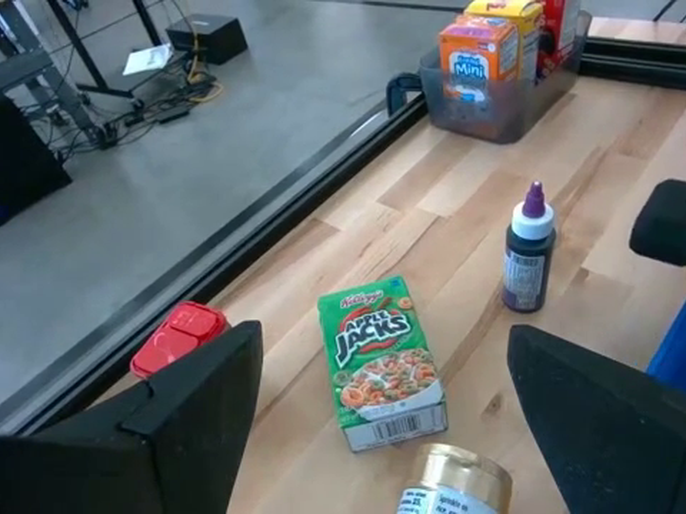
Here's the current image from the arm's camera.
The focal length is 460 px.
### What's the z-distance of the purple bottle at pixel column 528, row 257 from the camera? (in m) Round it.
0.33

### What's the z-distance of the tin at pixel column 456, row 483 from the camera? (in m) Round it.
0.25

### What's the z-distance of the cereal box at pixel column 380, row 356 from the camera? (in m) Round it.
0.33

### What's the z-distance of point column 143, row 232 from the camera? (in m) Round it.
2.08

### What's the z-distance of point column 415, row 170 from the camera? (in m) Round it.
0.54

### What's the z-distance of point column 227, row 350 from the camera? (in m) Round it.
0.09

